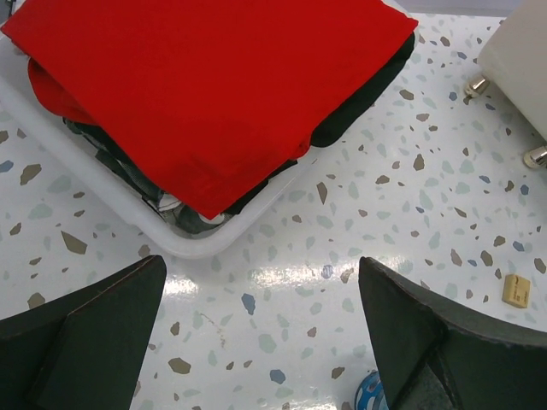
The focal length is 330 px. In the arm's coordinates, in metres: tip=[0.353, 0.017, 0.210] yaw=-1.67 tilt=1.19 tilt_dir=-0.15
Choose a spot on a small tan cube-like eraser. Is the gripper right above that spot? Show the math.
Small tan cube-like eraser: at (517, 286)
Spot straight below the gripper: (243, 299)
Offset right in the image: about 0.307 m
Offset up in the image: about 0.013 m
Image right, in the arm's axes = (cos(yaw), sin(yaw)) = (cos(-1.67), sin(-1.67)) = (-0.099, -0.995)
Image up, in the arm's axes = (-sin(yaw), cos(yaw)) = (0.995, -0.099)
Move = offset right * image right + offset up * image up = 0.307 * (-0.099, -0.995) + 0.013 * (0.995, -0.099) = (-0.017, -0.307) m
Target = tip + move = (0.353, 0.017) + (-0.017, -0.307) = (0.336, -0.290) m
Distance to move = sqrt((-0.017)^2 + (-0.307)^2) = 0.307 m
Lined up (within 0.02 m)? 0.307 >= 0.02, so no
